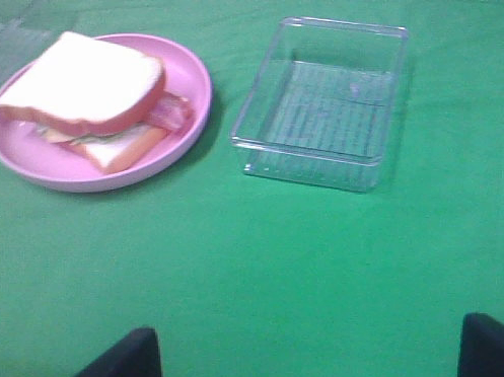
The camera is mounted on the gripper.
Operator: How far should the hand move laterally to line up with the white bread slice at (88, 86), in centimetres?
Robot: left 18.6 centimetres
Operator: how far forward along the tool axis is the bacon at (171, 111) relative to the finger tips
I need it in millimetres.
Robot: 395 millimetres
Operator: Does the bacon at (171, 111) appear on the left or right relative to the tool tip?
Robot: left
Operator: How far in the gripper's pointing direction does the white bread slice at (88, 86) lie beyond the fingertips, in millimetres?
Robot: 383 millimetres
